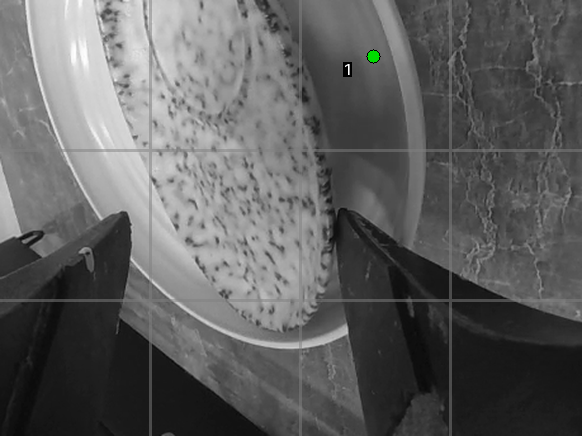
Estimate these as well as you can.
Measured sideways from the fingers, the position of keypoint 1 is 4cm right.
